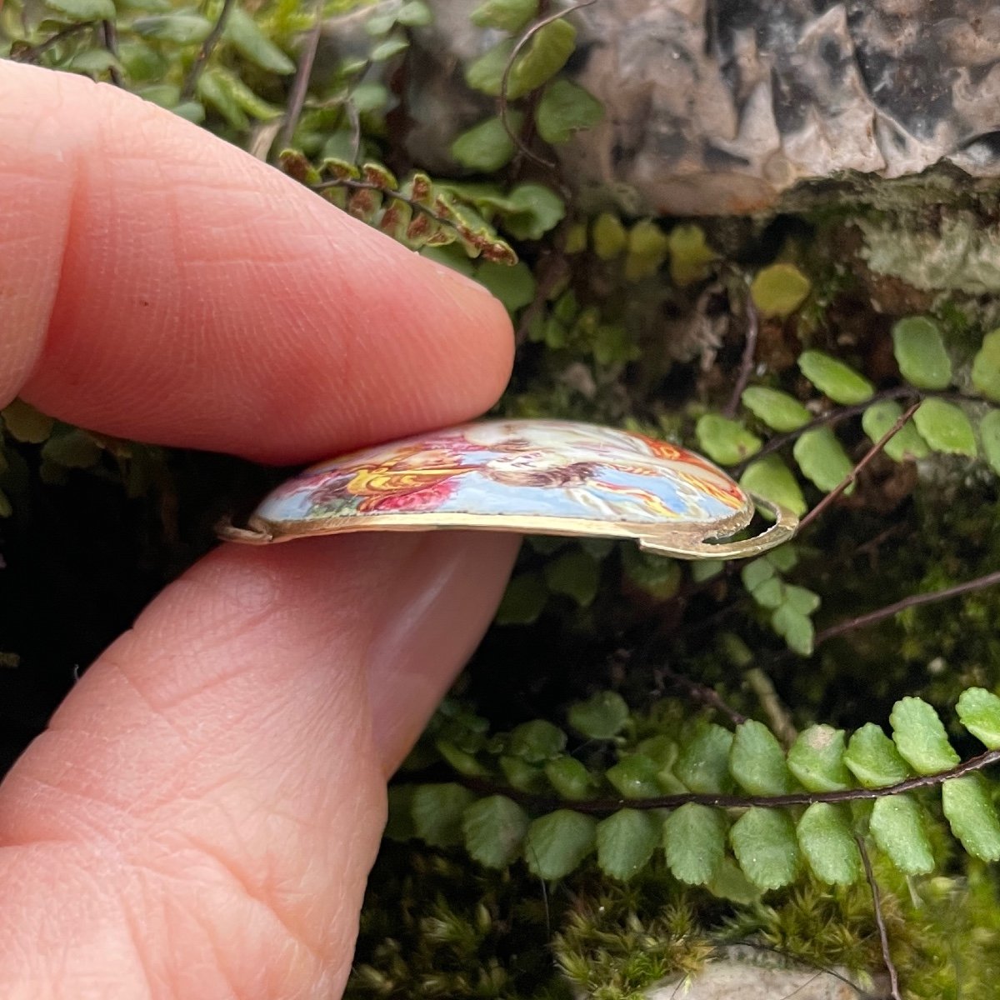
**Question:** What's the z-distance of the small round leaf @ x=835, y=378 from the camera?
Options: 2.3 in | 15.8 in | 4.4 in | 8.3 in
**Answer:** 4.4 in

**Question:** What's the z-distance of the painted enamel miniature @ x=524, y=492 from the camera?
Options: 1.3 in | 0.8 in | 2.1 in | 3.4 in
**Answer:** 3.4 in

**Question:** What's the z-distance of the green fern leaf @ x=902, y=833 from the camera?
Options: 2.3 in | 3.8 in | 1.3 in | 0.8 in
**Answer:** 3.8 in

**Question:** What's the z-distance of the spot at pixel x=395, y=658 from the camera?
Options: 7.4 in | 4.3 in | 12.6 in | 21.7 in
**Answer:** 4.3 in

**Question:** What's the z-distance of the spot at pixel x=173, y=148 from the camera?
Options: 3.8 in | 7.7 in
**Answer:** 3.8 in

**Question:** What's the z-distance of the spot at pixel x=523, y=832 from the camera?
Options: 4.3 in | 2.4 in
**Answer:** 4.3 in

